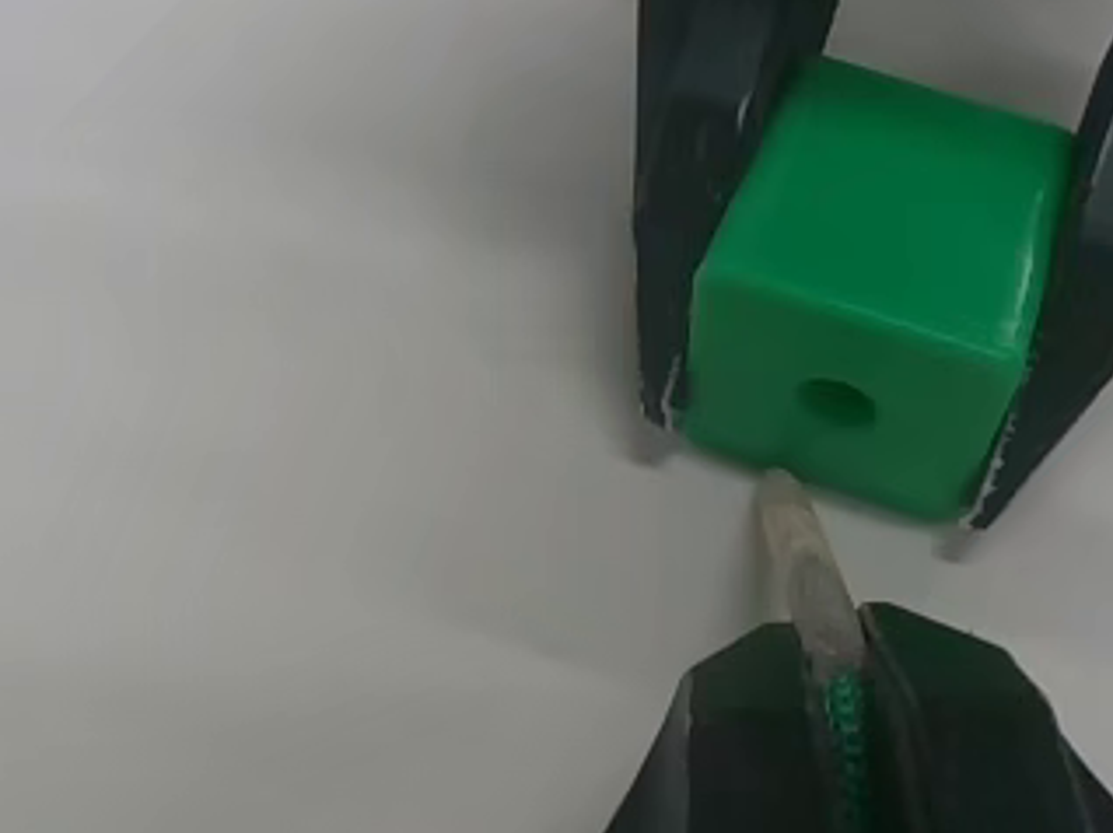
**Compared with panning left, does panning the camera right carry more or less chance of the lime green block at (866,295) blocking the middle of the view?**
More.

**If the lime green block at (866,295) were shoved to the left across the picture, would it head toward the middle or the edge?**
The middle.

